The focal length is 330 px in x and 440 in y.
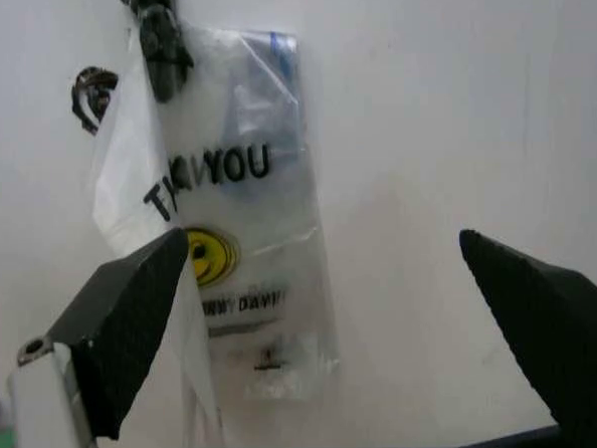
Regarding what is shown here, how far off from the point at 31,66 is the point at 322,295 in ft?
1.332

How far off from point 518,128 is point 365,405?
32.4cm

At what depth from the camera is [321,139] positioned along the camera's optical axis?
1.267 feet

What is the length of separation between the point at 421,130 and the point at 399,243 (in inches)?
4.12

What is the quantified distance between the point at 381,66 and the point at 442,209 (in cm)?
14.8

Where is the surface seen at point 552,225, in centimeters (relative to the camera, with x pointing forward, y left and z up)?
(40.4, -30.9, -0.1)

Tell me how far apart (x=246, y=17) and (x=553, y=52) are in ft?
1.109

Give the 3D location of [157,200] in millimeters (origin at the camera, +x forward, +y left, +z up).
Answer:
(304, 134, 17)

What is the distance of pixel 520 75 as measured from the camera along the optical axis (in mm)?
371

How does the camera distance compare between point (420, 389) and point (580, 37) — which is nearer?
point (580, 37)

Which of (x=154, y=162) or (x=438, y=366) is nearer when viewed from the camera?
(x=154, y=162)

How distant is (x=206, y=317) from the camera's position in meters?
0.429

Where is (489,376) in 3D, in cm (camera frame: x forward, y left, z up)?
(44.5, -26.0, -15.5)

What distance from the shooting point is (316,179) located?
394 mm

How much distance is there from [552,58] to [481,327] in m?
0.250

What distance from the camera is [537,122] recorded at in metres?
0.380

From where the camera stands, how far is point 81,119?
1.261 ft

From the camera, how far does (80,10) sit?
0.362 m

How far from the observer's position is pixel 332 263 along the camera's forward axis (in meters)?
0.414

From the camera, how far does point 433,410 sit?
455 mm
